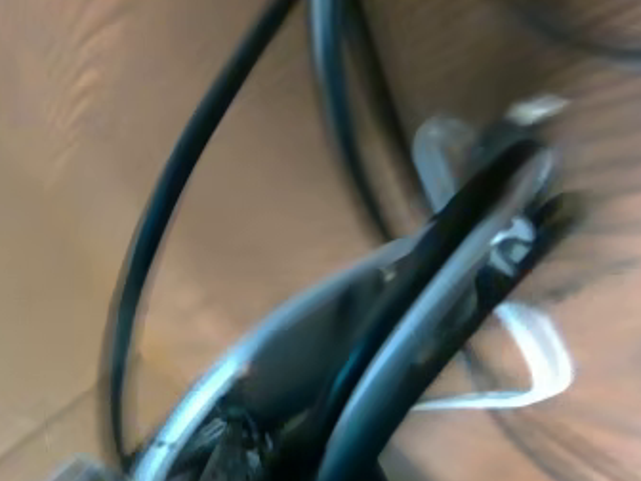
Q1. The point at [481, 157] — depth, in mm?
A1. The depth is 197 mm.

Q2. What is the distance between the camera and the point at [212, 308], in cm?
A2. 53.1 cm or so.

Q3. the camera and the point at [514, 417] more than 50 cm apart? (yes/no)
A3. No

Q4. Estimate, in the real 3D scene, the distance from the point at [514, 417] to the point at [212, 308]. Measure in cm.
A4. 31.5 cm

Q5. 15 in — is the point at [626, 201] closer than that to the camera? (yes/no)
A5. Yes

